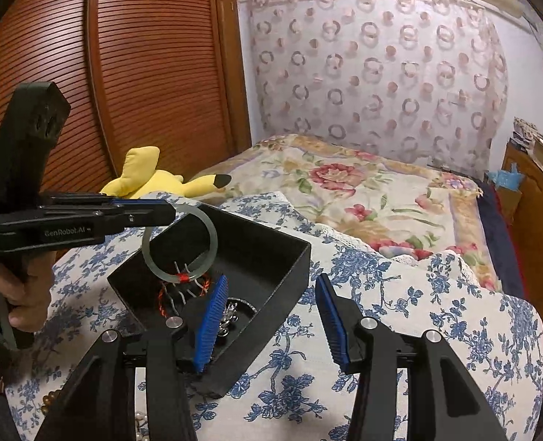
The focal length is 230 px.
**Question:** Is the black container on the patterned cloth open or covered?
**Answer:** Open

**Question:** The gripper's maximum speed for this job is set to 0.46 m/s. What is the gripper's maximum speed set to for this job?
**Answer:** The gripper's maximum speed is set to 0.46 m/s.

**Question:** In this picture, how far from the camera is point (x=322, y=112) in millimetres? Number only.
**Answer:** 1816

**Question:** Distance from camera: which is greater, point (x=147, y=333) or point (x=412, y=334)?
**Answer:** point (x=412, y=334)

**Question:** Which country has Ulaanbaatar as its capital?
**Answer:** Ulaanbaatar is the capital of Mongolia.

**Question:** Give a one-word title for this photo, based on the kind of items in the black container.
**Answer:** Jewellery

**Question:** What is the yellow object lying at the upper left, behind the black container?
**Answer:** A soft toy

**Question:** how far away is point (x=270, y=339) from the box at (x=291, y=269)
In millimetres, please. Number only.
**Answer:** 67

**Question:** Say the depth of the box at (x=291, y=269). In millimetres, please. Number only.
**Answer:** 150

